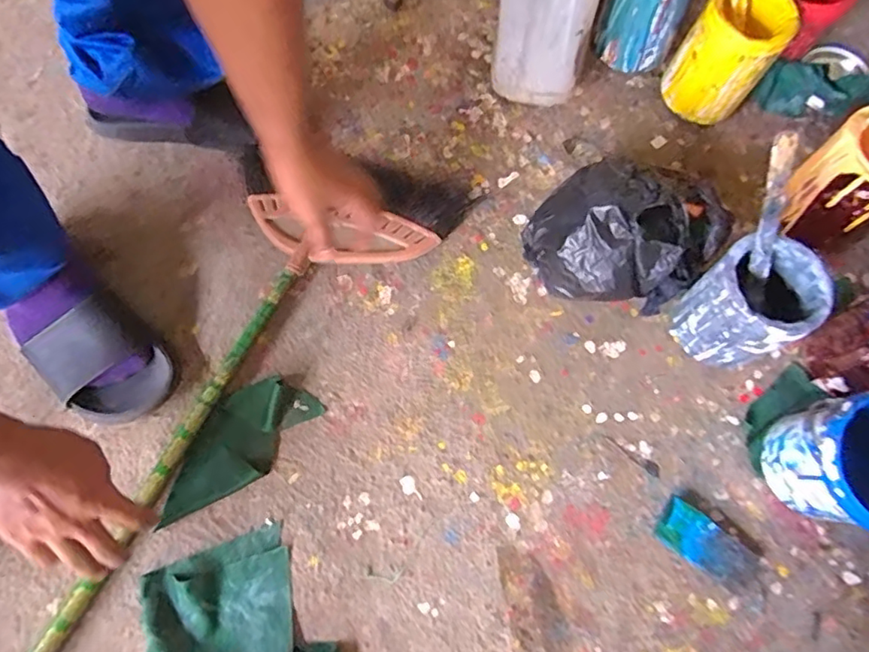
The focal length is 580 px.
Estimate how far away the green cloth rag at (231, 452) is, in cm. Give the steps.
Edge pixels: (290, 384), (157, 529)
True span ≈ 20.8 cm
Span in the image = sqrt((290 - 157)^2 + (529 - 384)^2) = 197 px
Distance = focal length * true span / span in the image = 580 * 20.8 / 197 = 61.2 cm
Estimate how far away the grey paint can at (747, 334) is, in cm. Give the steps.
Edge pixels: (697, 361), (810, 249)
True span ≈ 16.8 cm
Span in the image = sqrt((810 - 697)^2 + (361 - 249)^2) = 159 px
Distance = focal length * true span / span in the image = 580 * 16.8 / 159 = 61.3 cm
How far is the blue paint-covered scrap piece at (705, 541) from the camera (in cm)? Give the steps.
Edge pixels: (661, 512), (753, 577)
True span ≈ 11.5 cm
Span in the image = sqrt((753 - 661)^2 + (577 - 512)^2) = 113 px
Distance = focal length * true span / span in the image = 580 * 11.5 / 113 = 59.0 cm
